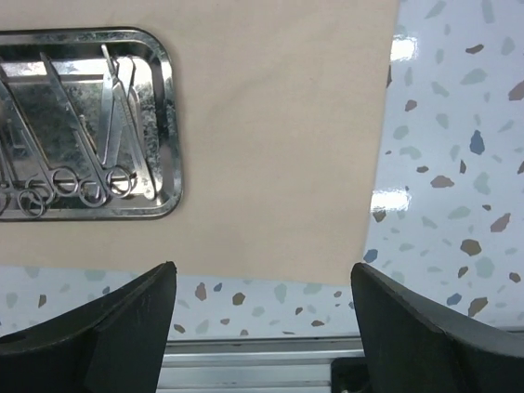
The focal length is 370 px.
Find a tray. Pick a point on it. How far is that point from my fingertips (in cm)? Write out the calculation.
Where the fingertips would meet: pixel (263, 272), depth ~ 14.9 cm
Tray: pixel (80, 148), depth ~ 33.1 cm
Ahead = object depth - fingertip depth = 33.1 - 14.9 = 18.2 cm
Right of the fingertips ~ -16.9 cm
Down from the fingertips ~ -9.1 cm
Total distance = sqrt(ahead**2 + right**2 + down**2) = sqrt(18.2**2 + (-16.9)**2 + (-9.1)**2) = 26.5 cm
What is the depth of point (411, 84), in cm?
30.9
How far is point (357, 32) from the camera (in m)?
0.30
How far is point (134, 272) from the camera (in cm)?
37.5
